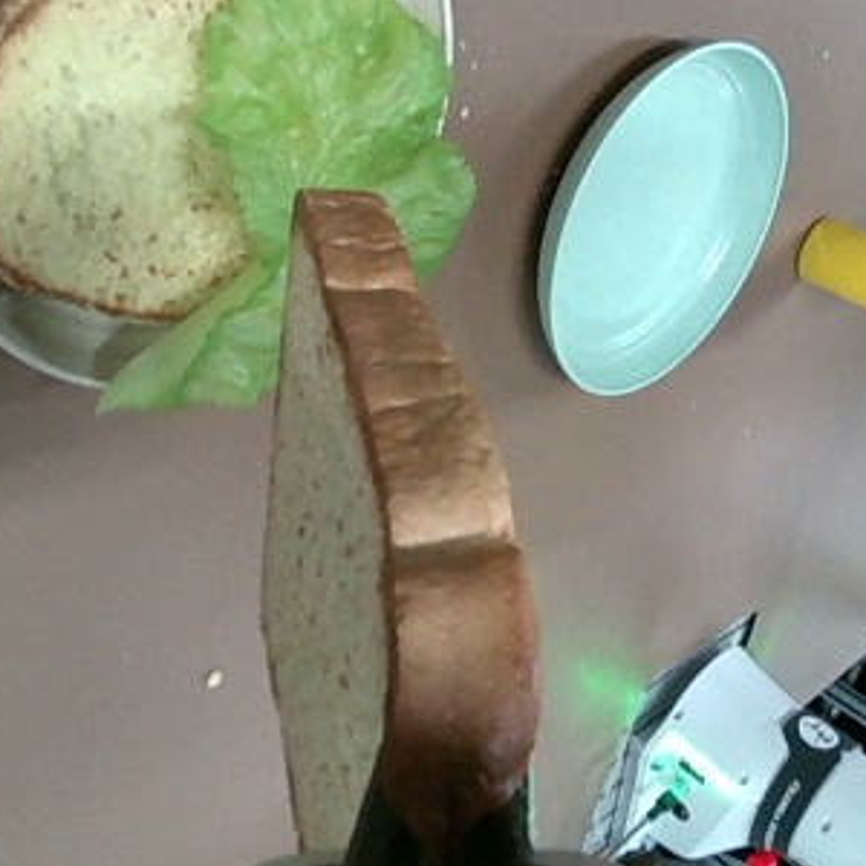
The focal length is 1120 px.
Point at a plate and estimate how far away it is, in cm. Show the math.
Location: (668, 194)
Endpoints: (578, 381), (747, 43)
Size in the image = sqrt((747 - 578)^2 + (381 - 43)^2) = 378 px
Physical size ≈ 19.9 cm
Depth = focal length * physical size / size in the image = 1120 * 19.9 / 378 = 59.0 cm
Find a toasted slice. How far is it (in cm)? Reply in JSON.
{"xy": [90, 194], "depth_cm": 34.6}
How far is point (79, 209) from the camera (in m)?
0.345
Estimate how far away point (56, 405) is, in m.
0.400
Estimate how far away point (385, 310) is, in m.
0.167
